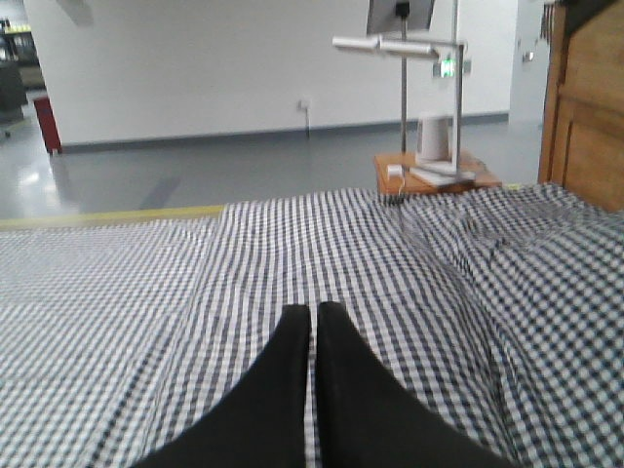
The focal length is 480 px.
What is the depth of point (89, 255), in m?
1.325
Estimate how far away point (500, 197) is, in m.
1.382
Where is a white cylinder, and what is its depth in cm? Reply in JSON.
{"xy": [432, 136], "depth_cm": 183.2}
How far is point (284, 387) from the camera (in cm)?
7.9
